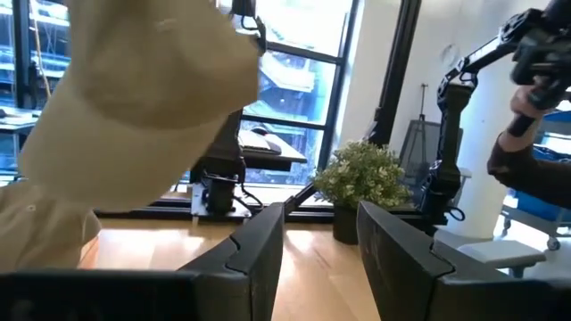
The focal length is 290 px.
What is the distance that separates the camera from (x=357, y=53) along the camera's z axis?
3125 millimetres

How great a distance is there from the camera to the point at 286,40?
323.1 centimetres

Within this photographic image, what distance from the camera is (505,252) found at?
79.3cm

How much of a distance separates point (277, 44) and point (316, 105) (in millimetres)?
832

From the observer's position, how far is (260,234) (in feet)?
0.247

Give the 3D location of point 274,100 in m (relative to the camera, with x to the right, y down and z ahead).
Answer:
(-0.161, -0.733, 3.378)

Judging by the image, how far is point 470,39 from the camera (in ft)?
10.523

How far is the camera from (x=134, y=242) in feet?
1.614

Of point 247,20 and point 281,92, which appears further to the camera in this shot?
point 281,92

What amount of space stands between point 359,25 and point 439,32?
0.928 meters

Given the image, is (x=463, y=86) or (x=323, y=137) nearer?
(x=463, y=86)

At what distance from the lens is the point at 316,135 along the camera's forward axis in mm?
3568

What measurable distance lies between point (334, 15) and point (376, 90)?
981 mm

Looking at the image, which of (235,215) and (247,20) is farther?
(235,215)

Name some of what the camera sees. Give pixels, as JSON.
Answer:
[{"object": "tan hat", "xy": [134, 106]}]

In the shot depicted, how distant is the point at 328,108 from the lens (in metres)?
3.501

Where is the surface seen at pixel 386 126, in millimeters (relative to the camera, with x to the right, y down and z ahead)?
(241, -90, 705)

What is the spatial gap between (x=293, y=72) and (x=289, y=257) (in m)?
3.075
